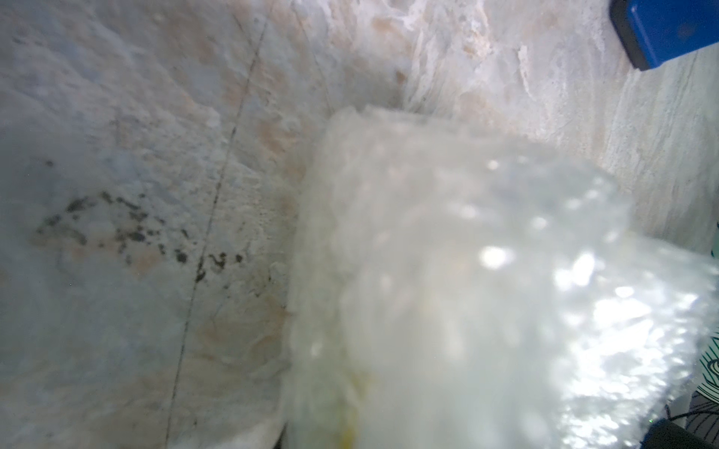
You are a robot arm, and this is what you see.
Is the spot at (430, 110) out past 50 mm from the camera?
yep

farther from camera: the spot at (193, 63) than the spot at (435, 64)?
nope

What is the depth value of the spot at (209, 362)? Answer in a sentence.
The distance from the camera to the spot at (209, 362) comes out to 85 mm.

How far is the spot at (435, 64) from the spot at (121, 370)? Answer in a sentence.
A straight line from the spot at (435, 64) to the spot at (121, 370) would be 152 mm long.

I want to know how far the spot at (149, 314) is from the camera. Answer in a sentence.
Measured from the camera, the spot at (149, 314) is 76 mm away.

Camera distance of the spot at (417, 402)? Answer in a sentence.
In camera coordinates, the spot at (417, 402) has a depth of 62 mm.

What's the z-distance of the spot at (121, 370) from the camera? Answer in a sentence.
In this image, the depth of the spot at (121, 370) is roughly 75 mm.

